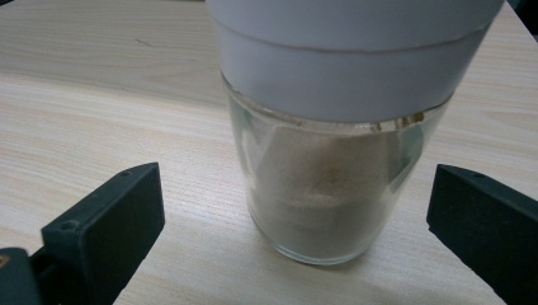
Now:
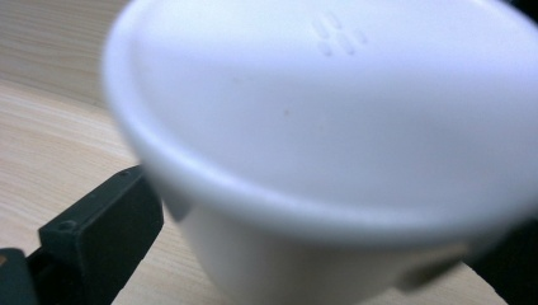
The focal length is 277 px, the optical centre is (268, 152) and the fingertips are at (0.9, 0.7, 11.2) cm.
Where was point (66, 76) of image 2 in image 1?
[96, 71]
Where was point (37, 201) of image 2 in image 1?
[69, 168]
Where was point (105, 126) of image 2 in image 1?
[133, 105]
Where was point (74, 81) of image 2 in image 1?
[103, 74]
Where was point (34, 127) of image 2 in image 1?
[67, 111]
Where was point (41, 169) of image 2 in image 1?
[73, 143]
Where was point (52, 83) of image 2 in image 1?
[84, 76]
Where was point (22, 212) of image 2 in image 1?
[55, 178]
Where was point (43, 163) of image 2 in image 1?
[75, 138]
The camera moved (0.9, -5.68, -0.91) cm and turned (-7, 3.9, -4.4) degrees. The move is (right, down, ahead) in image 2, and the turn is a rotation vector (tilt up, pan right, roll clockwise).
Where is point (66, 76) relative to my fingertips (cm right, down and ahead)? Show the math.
Same point in image 1: (96, 71)
Lens distortion: small
Corrected for the turn = (96, 71) rotated by (7, -3.9, 4.4) degrees = (68, 12)
Parallax in y = 12 - 76 = -64 px
Pixels from centre = 12 - 152 = -140 px
Depth = (focal length × move down - pixels from centre × move ahead) / parallax = (277 × (-5.68) - (-140) × (-0.91)) / (-64) = (-1573.36 - 127.4) / (-64) = -1700.76 / (-64) = 26.6 cm
Right of the camera ≈ -19.6 cm
Down from the camera ≈ -7.3 cm
Offset = (right, down, depth) - fingertips = (-19.6, -7.3, 26.6) - (0.9, 0.7, 11.2) = (-20.5, -8.0, 15.4) cm
Between the fingers? no
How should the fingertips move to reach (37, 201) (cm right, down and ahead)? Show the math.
Same point in image 1: (69, 168)
Lens distortion: small
Corrected for the turn = (69, 168) rotated by (7, -3.9, 4.4) degrees = (39, 117)
Parallax in y = 117 - 201 = -84 px
Pixels from centre = 117 - 152 = -35 px
Depth = (focal length × move down - pixels from centre × move ahead) / parallax = (277 × (-5.68) - (-35) × (-0.91)) / (-84) = (-1573.36 - 31.85) / (-84) = -1605.21 / (-84) = 19.1 cm
Right of the camera ≈ -16.1 cm
Down from the camera ≈ 3.4 cm
Offset = (right, down, depth) - fingertips = (-16.1, 3.4, 19.1) - (0.9, 0.7, 11.2) = (-17.0, 2.7, 7.9) cm
Between the fingers? no
